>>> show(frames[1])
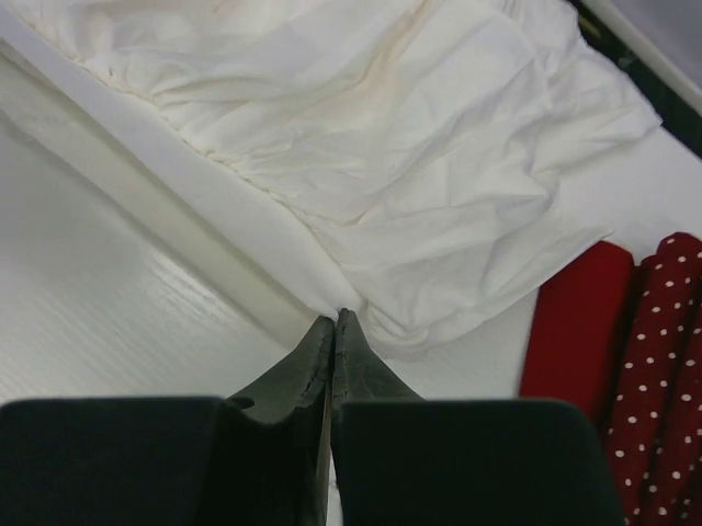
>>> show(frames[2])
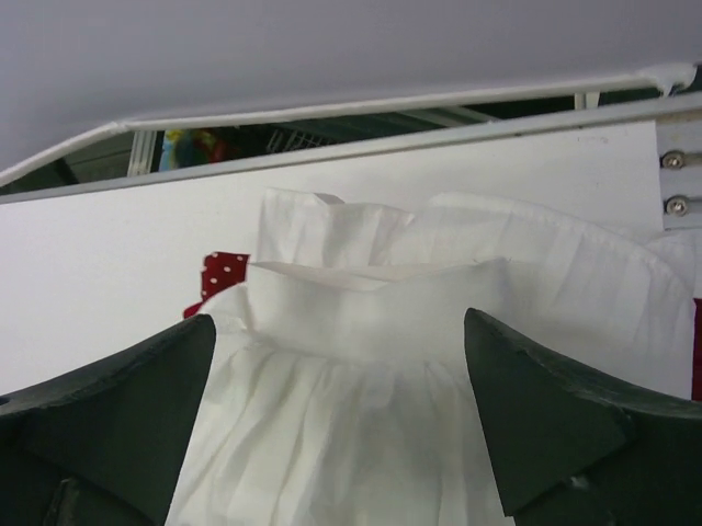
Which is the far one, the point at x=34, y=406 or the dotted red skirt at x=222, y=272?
dotted red skirt at x=222, y=272
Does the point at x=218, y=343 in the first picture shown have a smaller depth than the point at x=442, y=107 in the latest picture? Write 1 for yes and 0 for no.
1
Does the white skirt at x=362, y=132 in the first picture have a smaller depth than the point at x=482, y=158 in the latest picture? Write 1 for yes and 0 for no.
1
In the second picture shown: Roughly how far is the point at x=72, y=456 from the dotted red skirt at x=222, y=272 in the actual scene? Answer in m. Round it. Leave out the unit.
0.22
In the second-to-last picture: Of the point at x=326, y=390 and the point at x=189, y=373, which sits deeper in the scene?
point at x=189, y=373
